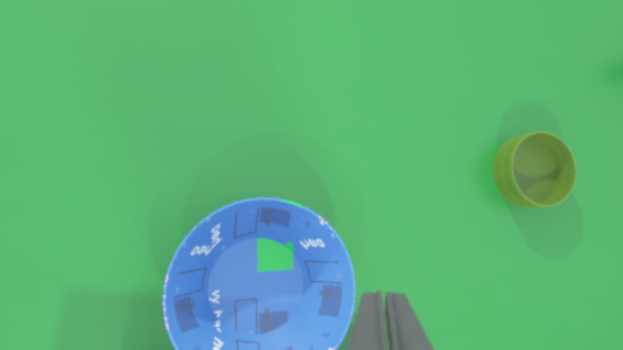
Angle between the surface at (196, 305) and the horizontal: 54 deg
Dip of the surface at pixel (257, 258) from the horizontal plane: 0 deg
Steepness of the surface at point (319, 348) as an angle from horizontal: 61 deg
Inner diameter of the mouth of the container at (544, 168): 7 cm
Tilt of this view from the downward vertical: 13 deg
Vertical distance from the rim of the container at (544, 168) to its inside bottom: 3 cm
